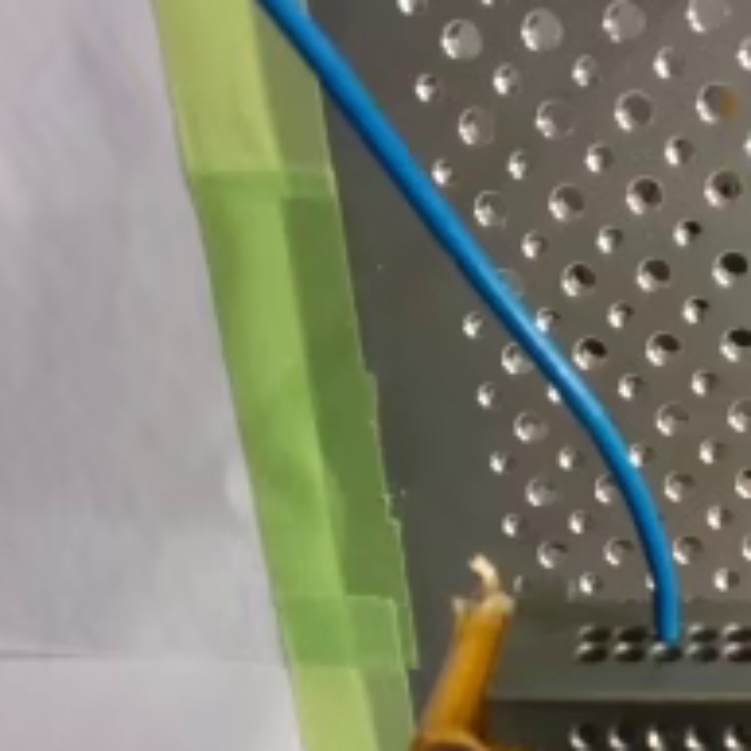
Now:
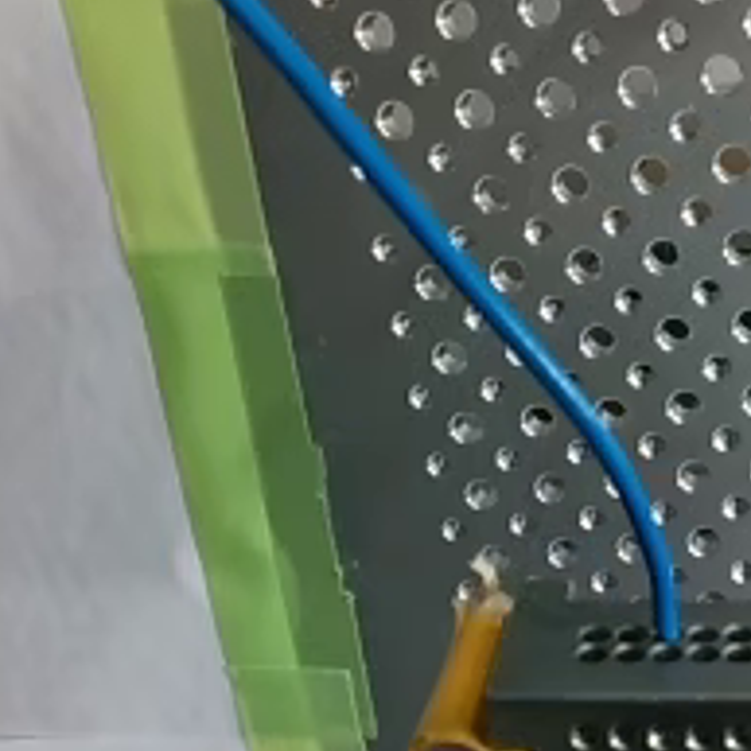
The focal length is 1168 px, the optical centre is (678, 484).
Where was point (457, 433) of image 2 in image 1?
[509, 363]
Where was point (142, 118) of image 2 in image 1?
[208, 33]
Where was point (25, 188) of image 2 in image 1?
[89, 102]
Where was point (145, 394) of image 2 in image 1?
[201, 315]
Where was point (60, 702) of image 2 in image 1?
[106, 622]
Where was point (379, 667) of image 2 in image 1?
[422, 598]
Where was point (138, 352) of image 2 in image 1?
[195, 271]
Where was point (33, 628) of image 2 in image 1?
[82, 547]
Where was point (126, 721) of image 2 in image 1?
[170, 644]
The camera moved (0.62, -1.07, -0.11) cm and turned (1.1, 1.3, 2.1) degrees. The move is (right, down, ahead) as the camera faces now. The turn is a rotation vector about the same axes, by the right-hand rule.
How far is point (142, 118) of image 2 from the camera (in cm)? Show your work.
Same point in image 1: (208, 33)
Lens distortion: small
Without the rotation = (208, 33) rotated by (-1.1, -1.3, -2.1) degrees = (164, 72)
Disparity in y = 72 - 118 = -46 px
Pixels from centre = 72 - 484 = -412 px
Depth = (focal length * move down - pixels from centre * move ahead) / disparity = (1168 * (-1.07) - (-412) * (-0.11)) / (-46) = (-1249.76 - 45.32) / (-46) = -1295.08 / (-46) = 28.2 cm
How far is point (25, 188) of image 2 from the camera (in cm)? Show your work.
Same point in image 1: (89, 102)
Lens distortion: small
Without the rotation = (89, 102) rotated by (-1.1, -1.3, -2.1) degrees = (46, 145)
Disparity in y = 145 - 188 = -43 px
Pixels from centre = 145 - 484 = -339 px
Depth = (focal length * move down - pixels from centre * move ahead) / disparity = (1168 * (-1.07) - (-339) * (-0.11)) / (-43) = (-1249.76 - 37.29) / (-43) = -1287.05 / (-43) = 29.9 cm
